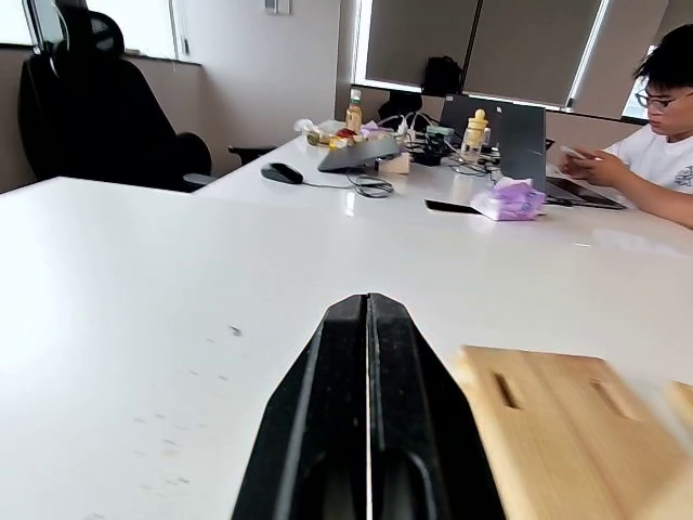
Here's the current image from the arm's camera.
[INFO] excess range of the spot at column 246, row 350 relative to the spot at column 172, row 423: 66 mm.
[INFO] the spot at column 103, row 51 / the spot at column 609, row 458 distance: 1613 mm.
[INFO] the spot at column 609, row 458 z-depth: 215 mm.
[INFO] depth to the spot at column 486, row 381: 262 mm.
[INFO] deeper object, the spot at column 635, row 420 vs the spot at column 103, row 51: The spot at column 103, row 51.
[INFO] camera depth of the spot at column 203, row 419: 229 mm.
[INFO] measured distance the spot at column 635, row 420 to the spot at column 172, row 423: 334 mm.
